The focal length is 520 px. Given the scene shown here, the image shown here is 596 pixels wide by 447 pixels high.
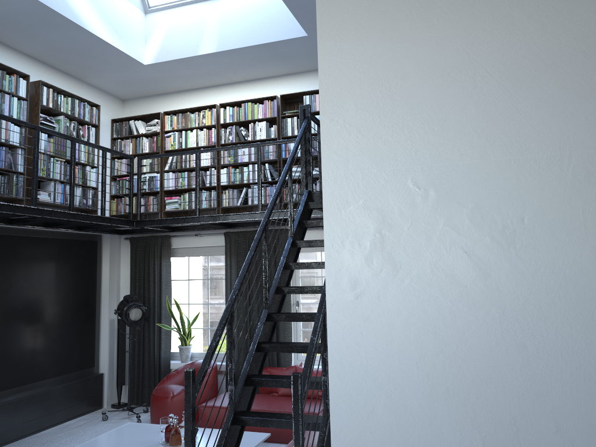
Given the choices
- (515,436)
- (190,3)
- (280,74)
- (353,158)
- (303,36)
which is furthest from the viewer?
(280,74)

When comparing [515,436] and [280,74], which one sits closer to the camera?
[515,436]

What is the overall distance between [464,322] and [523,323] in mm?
184

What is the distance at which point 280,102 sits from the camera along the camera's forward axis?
22.4ft

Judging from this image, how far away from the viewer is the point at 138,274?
745 centimetres

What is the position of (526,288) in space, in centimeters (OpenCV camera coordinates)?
(75, 28, 169)

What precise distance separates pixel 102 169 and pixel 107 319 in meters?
2.44

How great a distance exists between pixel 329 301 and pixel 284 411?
4.10 meters

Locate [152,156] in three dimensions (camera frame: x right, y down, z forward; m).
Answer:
(-1.87, -0.59, 6.62)

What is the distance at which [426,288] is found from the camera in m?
1.79

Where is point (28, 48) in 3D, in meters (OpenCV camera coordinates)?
(-3.19, -1.83, 6.10)

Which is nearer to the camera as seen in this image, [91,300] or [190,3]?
[190,3]

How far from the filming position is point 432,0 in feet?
6.23

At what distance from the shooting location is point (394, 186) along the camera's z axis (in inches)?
73.5

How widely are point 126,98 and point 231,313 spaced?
19.3 feet

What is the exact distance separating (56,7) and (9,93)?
45.4 inches

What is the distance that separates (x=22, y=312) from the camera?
242 inches

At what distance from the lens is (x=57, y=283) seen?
667 centimetres

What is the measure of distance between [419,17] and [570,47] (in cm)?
53

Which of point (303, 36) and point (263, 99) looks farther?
point (263, 99)

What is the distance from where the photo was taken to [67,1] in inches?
214

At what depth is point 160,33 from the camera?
666 centimetres

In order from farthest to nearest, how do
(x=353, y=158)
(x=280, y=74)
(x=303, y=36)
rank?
(x=280, y=74)
(x=303, y=36)
(x=353, y=158)
